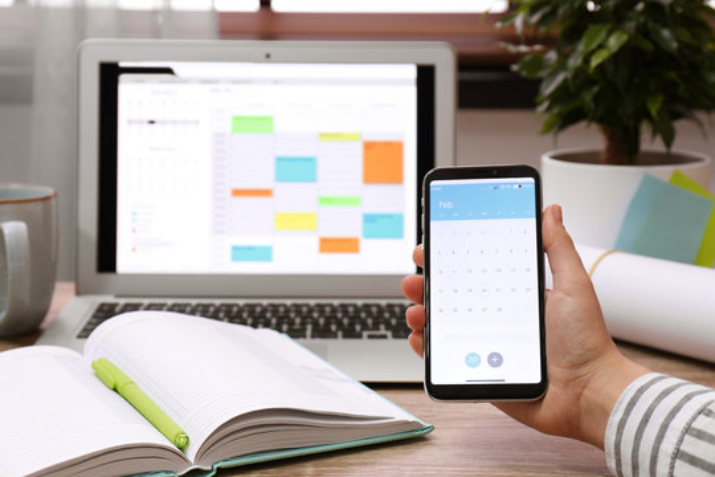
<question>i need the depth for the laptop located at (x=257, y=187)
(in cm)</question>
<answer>Looks like 113.1 centimeters.</answer>
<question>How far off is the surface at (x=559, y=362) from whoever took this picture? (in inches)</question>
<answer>Approximately 33.8 inches.</answer>
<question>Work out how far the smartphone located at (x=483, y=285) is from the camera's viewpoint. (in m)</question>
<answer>It's 0.869 meters away.</answer>
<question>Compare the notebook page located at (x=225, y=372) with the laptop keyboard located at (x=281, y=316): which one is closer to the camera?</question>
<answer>The notebook page is nearer the lens.</answer>
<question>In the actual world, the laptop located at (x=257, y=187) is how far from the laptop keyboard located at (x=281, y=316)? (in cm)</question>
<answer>It's about 11.9 centimeters.</answer>
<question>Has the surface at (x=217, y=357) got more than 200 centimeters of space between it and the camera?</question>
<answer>nope</answer>
